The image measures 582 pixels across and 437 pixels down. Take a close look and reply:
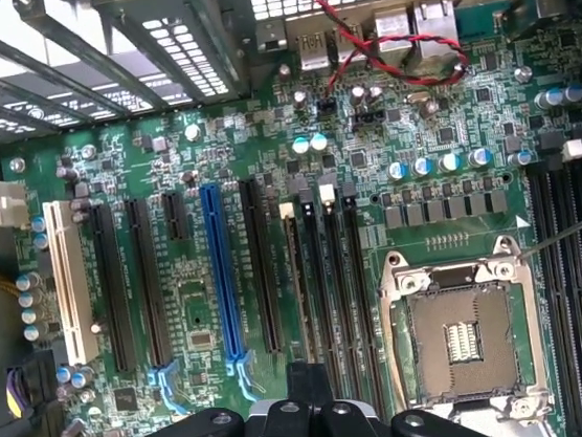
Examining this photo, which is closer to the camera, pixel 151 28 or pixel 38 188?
pixel 151 28

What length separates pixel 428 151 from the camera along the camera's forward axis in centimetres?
21.4

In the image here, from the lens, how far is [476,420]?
0.21 metres

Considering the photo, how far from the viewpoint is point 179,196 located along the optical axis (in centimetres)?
21.3

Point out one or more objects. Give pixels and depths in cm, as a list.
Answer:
- open processor socket [457, 334]: 21.5 cm

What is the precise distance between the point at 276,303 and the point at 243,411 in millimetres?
62

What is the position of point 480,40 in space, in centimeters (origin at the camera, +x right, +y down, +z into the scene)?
(9.6, -9.0, 21.2)

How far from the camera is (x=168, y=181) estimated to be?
0.22 metres

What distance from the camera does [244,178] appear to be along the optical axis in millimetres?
209

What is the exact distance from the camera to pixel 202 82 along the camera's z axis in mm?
184

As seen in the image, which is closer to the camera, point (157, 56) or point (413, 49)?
point (157, 56)

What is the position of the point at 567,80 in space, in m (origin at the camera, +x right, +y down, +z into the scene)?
(0.139, -0.069, 0.211)

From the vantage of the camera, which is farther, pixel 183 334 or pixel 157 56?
pixel 183 334

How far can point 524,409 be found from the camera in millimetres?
211

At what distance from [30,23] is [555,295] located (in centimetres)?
24.4

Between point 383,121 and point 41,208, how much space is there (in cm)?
19.1

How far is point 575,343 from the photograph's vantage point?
0.21 meters

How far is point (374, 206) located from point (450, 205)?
0.122 ft
